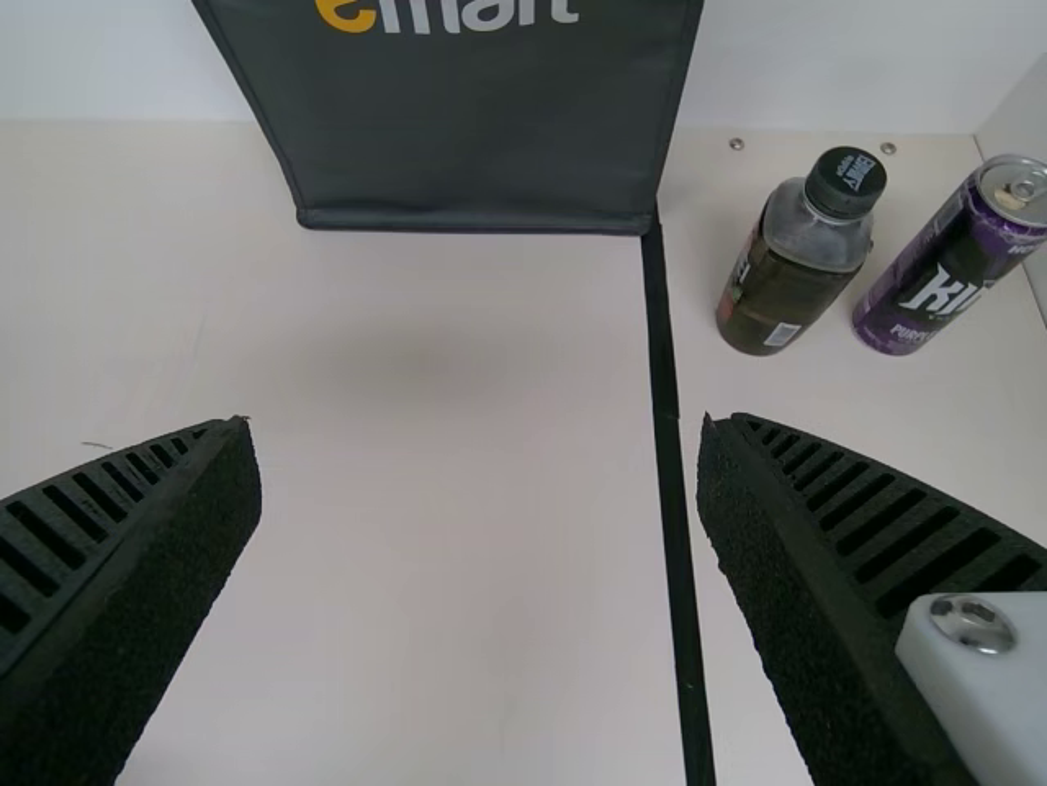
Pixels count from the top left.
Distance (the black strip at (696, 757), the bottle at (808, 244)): 313 mm
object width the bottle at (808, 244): 65 mm
